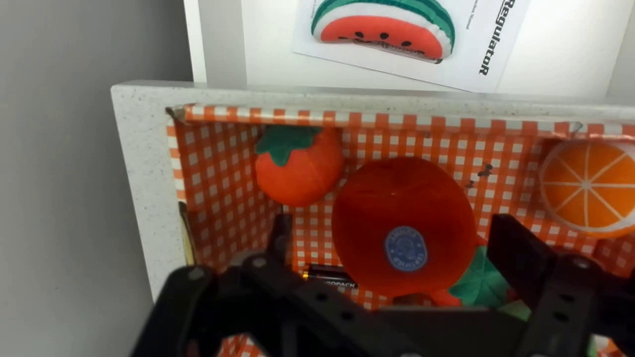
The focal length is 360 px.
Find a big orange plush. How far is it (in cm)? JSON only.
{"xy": [298, 150], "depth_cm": 20.4}
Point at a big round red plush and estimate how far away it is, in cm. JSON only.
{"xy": [400, 194], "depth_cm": 19.1}
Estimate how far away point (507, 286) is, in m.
0.22
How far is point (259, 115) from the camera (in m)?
0.15
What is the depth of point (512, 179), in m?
0.23
